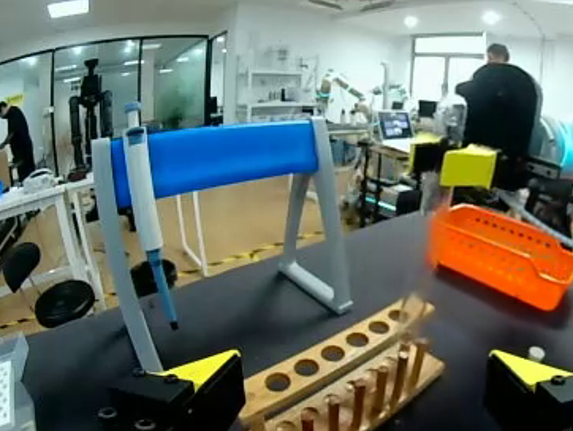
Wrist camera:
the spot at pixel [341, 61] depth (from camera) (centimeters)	524
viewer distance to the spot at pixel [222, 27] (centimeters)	487
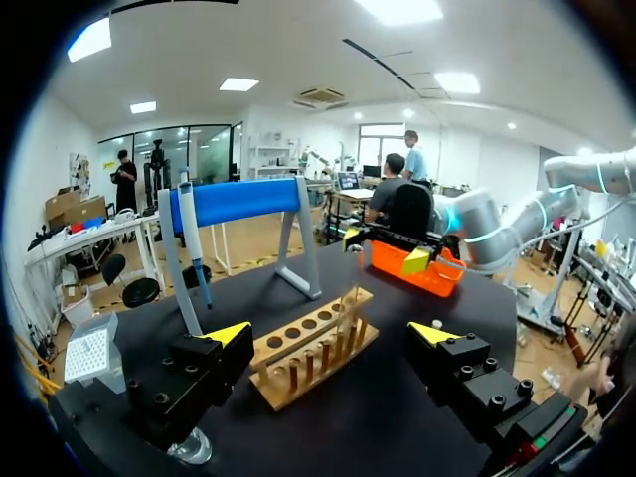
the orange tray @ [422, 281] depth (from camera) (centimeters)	54
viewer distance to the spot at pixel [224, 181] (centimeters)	527
